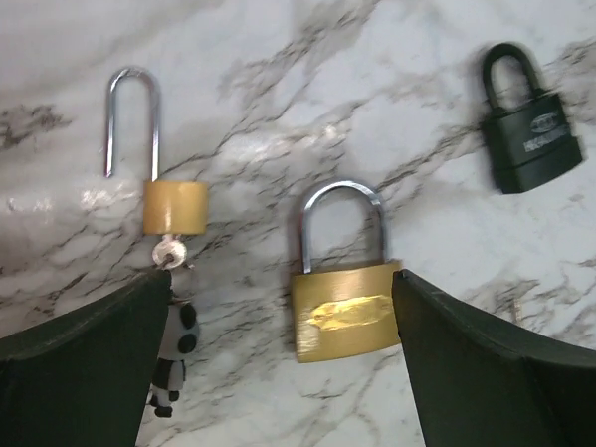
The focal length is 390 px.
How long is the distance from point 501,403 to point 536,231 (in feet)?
0.80

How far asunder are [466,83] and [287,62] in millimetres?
118

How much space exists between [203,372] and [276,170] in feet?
0.39

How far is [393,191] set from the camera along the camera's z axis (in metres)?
0.24

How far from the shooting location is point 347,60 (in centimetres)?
22.6

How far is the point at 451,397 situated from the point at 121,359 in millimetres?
88

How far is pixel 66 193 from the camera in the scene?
189 mm

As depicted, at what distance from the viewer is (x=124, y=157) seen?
0.20m

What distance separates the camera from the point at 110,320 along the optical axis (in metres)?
0.10

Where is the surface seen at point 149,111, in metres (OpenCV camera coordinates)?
(-0.075, -0.056, 0.197)

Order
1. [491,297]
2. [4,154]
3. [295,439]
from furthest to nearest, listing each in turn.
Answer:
[491,297] → [295,439] → [4,154]

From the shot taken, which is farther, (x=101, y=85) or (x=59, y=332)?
(x=101, y=85)

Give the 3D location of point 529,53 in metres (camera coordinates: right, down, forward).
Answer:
(0.156, -0.114, 0.262)

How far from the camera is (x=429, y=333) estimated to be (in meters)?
0.11

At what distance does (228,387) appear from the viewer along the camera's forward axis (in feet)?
0.71

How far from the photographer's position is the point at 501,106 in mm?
239

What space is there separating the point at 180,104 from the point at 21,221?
0.10m

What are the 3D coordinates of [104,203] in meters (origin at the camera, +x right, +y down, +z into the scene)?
(-0.097, -0.010, 0.194)

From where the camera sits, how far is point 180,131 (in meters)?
0.20

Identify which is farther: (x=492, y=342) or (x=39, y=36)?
(x=39, y=36)

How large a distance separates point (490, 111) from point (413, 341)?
19.2 centimetres

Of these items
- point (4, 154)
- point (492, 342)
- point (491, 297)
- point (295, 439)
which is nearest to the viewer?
point (492, 342)

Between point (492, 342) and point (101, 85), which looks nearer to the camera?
point (492, 342)
